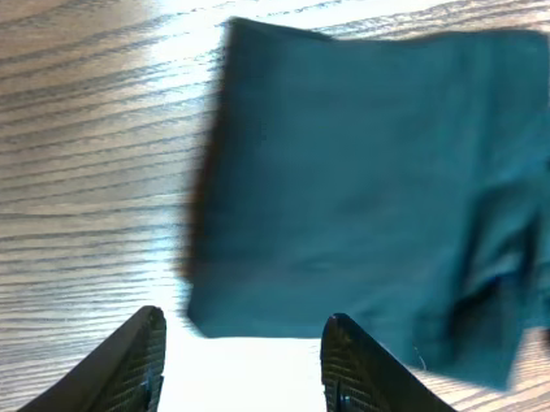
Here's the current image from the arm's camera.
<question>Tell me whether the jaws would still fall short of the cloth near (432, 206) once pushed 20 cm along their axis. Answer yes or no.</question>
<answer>No</answer>
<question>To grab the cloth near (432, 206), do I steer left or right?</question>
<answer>Right, no doubt.</answer>
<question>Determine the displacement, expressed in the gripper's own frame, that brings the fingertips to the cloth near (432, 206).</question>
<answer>It's 9.8 cm to the right, 3.8 cm down and 12.2 cm forward.</answer>
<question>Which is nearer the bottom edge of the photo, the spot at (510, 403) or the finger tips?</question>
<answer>The spot at (510, 403) is nearer the bottom of the photo than the finger tips.</answer>
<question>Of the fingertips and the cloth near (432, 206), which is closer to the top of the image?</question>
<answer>The cloth near (432, 206) is nearer the top of the image than the fingertips.</answer>
